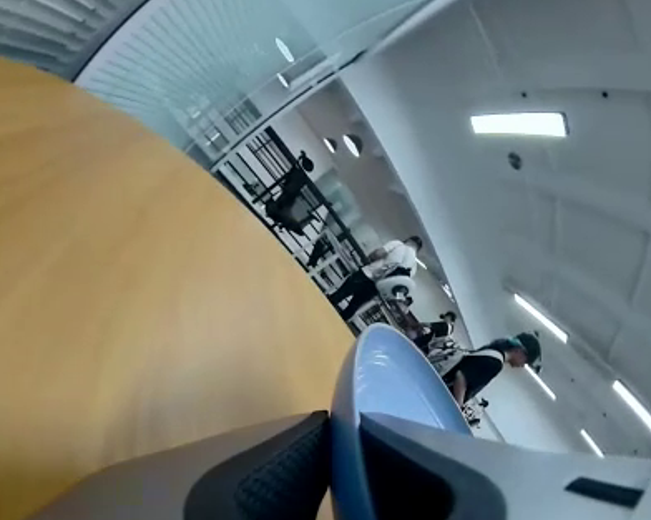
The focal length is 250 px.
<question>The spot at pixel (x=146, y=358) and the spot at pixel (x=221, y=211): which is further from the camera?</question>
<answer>Measured from the camera, the farther of the spot at pixel (x=146, y=358) and the spot at pixel (x=221, y=211) is the spot at pixel (x=221, y=211).</answer>
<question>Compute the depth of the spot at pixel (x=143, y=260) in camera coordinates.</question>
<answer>The range from the camera to the spot at pixel (x=143, y=260) is 0.19m.</answer>
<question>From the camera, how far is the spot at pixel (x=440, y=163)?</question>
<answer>The estimated depth of the spot at pixel (x=440, y=163) from the camera is 3.82m.</answer>
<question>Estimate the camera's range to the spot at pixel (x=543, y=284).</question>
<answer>The spot at pixel (x=543, y=284) has a depth from the camera of 3.89m.</answer>
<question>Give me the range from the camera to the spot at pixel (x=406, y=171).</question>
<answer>Relative to the camera, the spot at pixel (x=406, y=171) sits at a depth of 3.81m.</answer>
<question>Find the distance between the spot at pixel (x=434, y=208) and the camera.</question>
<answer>The z-distance from the camera to the spot at pixel (x=434, y=208) is 4.18m.</answer>
